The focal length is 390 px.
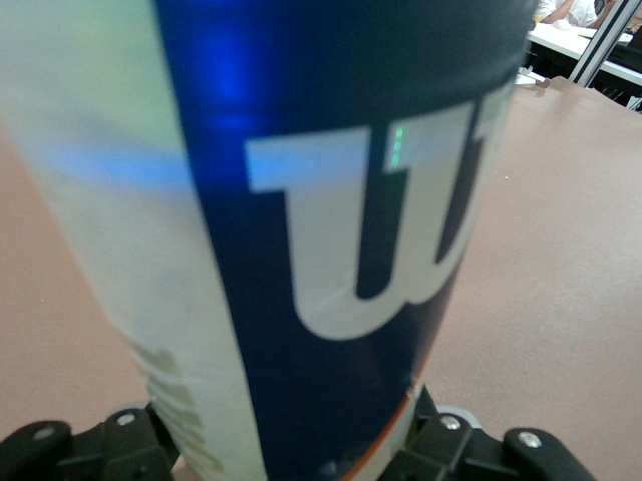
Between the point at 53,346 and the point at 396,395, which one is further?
the point at 53,346

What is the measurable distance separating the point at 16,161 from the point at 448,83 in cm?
37.7

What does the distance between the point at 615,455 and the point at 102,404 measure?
28.9cm

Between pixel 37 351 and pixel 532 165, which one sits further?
pixel 532 165

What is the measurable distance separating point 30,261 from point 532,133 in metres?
0.677

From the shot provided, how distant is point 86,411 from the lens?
0.189 m

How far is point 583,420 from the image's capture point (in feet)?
0.794

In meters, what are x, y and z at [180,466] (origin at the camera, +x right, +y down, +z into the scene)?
(-0.066, 0.101, 0.176)

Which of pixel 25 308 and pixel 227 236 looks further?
pixel 25 308

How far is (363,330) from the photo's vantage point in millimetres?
81

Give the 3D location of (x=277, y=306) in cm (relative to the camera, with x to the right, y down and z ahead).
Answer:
(-0.8, 1.1, 7.0)

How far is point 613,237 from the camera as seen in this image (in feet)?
1.392

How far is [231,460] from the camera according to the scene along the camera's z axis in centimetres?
8.9

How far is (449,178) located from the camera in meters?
0.070

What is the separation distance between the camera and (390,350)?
88 millimetres

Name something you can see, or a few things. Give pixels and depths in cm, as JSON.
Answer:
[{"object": "can", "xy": [331, 200], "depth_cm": 6.3}]

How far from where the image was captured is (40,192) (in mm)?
296

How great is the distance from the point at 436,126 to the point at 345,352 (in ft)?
0.156
